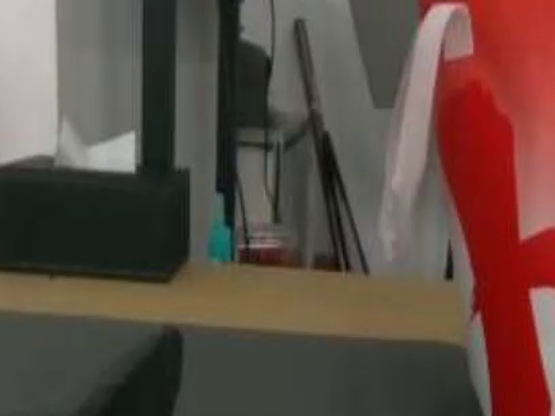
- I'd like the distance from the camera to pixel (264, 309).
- 75.9 cm
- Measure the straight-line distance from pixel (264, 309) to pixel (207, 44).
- 74.1 cm
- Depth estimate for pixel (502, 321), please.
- 36.2 cm
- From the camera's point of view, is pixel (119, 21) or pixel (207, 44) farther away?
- pixel (207, 44)
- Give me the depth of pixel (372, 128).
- 289.7 cm
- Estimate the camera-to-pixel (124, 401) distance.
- 10.4 cm
